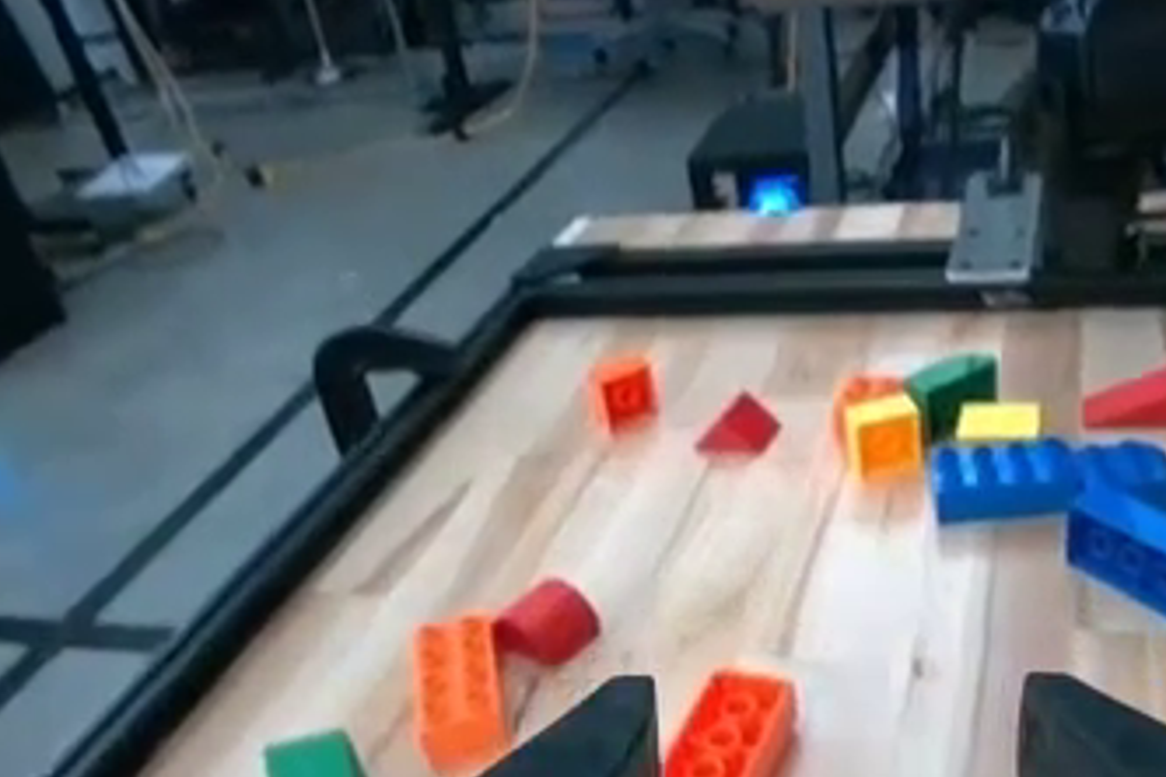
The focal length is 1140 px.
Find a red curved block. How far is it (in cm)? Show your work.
Location: (547, 628)
Edges: (515, 654), (582, 597)
Span in the image = √((582 − 515)² + (654 − 597)²) = 88 px
True span ≈ 3.6 cm
Depth = focal length × true span ÷ span in the image = 1140 × 3.6 ÷ 88 = 46.6 cm
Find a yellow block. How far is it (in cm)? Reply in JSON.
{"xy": [996, 421], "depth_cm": 54.8}
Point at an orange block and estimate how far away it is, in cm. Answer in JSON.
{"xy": [726, 757], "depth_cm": 39.0}
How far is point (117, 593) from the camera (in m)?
2.249
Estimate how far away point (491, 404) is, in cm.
68.5
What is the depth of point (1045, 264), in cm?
68.8
